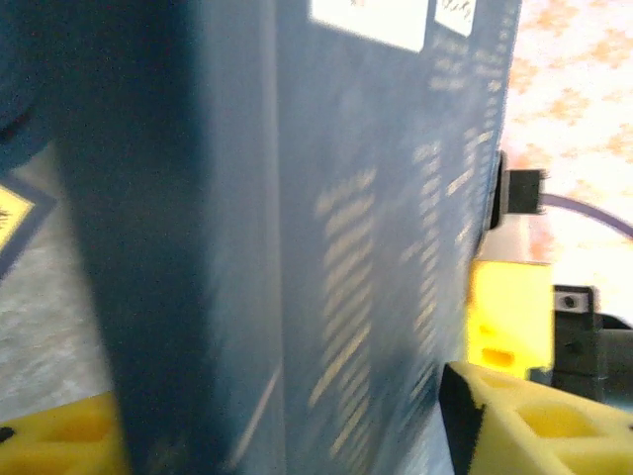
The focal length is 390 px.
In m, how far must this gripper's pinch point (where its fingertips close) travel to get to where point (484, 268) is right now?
0.059

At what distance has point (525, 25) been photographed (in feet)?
2.012

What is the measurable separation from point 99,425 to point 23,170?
1.132 feet

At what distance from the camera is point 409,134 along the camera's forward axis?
0.066 m

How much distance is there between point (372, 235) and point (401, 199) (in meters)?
0.011

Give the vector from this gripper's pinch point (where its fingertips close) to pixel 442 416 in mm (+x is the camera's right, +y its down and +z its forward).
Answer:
(31, 9, 2)

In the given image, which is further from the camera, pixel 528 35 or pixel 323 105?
pixel 528 35

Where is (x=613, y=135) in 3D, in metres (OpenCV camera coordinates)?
(0.444, -0.152, 0.566)

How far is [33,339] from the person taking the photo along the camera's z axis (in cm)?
32.2

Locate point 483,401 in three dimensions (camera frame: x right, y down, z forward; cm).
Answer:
(3.2, 3.0, 7.2)

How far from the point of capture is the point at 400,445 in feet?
0.273

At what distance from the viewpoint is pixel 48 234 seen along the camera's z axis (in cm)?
34.3

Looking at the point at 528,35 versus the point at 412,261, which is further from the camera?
the point at 528,35

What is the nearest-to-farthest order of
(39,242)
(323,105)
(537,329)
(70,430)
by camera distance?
(323,105), (70,430), (537,329), (39,242)

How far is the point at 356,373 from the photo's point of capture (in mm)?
63

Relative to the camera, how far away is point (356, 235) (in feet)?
0.187

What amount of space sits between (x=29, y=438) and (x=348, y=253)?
0.060m

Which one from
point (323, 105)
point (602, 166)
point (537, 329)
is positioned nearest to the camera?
point (323, 105)

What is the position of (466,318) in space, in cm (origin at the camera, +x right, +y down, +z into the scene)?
(4.6, 2.3, 11.4)

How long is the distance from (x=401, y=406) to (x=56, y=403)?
36.2 centimetres

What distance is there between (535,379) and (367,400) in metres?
0.089

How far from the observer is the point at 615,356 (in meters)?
0.210

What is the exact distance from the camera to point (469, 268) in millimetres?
111

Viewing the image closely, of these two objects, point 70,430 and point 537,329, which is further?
point 537,329

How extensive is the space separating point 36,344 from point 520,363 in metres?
0.363

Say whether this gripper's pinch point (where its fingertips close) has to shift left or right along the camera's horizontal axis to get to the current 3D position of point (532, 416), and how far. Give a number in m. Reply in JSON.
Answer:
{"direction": "right", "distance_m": 0.040}

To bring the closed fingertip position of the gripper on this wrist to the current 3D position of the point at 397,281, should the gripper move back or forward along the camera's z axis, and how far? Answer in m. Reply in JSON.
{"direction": "back", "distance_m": 0.023}
